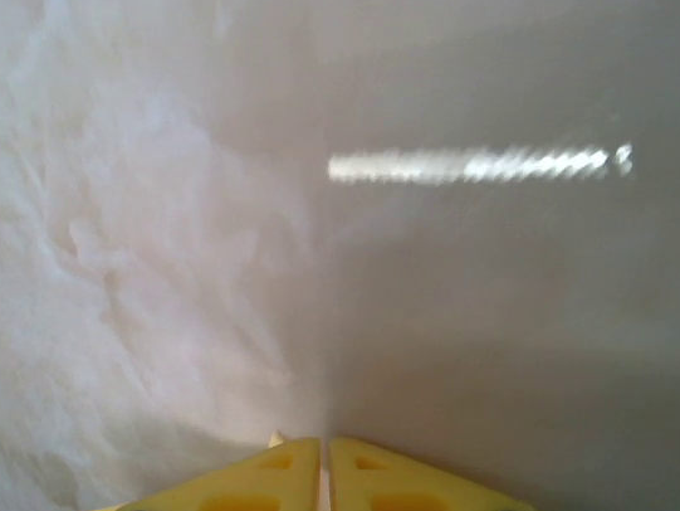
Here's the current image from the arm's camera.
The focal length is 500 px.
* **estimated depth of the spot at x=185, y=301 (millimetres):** 106
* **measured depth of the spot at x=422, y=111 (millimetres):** 68
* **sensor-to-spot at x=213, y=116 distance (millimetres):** 89
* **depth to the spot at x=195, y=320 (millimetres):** 106
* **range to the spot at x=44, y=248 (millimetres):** 136
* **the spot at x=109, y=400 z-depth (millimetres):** 138
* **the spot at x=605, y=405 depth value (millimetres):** 64
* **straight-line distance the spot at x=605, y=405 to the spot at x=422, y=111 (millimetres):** 45
